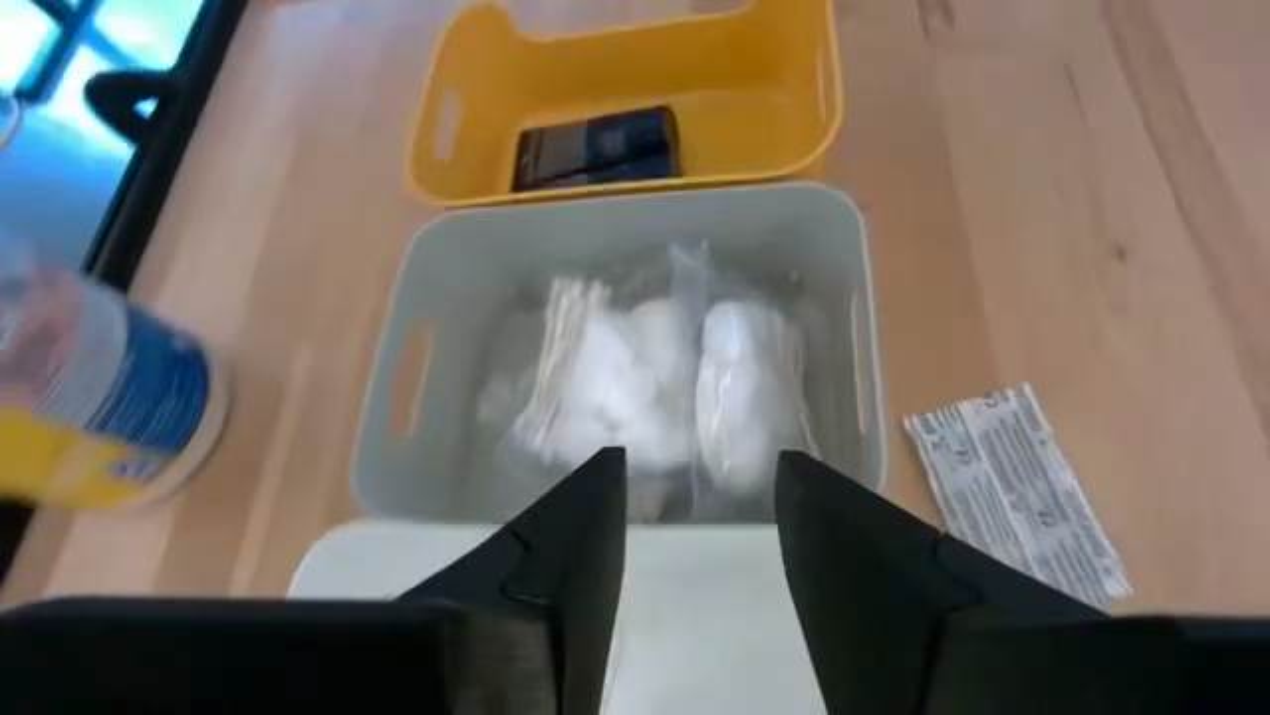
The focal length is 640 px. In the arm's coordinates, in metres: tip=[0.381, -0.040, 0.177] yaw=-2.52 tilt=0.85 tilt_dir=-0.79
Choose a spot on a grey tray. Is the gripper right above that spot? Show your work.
Grey tray: pixel (852, 328)
Spot straight below the gripper: (748, 610)
Error right in the image ≈ 0.051 m
Error up in the image ≈ 0.097 m
Image right, in the arm's axes = (cos(yaw), sin(yaw)) = (cos(-2.52), sin(-2.52)) = (-0.813, -0.582)
Image up, in the arm's axes = (-sin(yaw), cos(yaw)) = (0.582, -0.813)
Move = error right × image right + error up × image up = 0.051 × (-0.813, -0.582) + 0.097 × (0.582, -0.813) = (0.015, -0.109) m
New position = tip + move = (0.381, -0.040) + (0.015, -0.109) = (0.396, -0.149) m
Length of the move = √(0.015² + (-0.109)²) = 0.110 m
Lined up (within 0.02 m)? 0.110 ≥ 0.02, so no
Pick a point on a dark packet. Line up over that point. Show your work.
Dark packet: pixel (592, 147)
Spot straight below the gripper: (748, 610)
Error right in the image ≈ -0.067 m
Error up in the image ≈ 0.247 m
Image right, in the arm's axes = (cos(yaw), sin(yaw)) = (cos(-2.52), sin(-2.52)) = (-0.813, -0.582)
Image up, in the arm's axes = (-sin(yaw), cos(yaw)) = (0.582, -0.813)
Move = error right × image right + error up × image up = -0.067 × (-0.813, -0.582) + 0.247 × (0.582, -0.813) = (0.198, -0.162) m
New position = tip + move = (0.381, -0.040) + (0.198, -0.162) = (0.579, -0.202) m
Length of the move = √(0.198² + (-0.162)²) = 0.256 m
Lined up before moving (within 0.02 m)? 0.256 ≥ 0.02, so no
